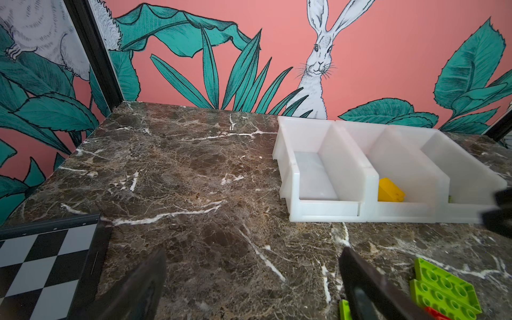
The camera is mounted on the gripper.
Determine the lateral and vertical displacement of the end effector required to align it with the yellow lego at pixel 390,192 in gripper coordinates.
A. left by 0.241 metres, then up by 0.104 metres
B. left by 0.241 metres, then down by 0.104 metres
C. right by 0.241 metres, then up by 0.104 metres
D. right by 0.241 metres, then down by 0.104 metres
D.
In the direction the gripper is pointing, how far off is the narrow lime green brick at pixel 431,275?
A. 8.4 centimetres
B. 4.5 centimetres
A.
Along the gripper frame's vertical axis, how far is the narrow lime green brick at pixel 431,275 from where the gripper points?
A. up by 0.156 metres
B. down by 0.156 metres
B.
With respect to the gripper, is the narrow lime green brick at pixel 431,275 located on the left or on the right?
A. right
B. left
A.
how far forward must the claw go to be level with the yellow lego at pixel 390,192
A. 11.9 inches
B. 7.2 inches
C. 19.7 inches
B.
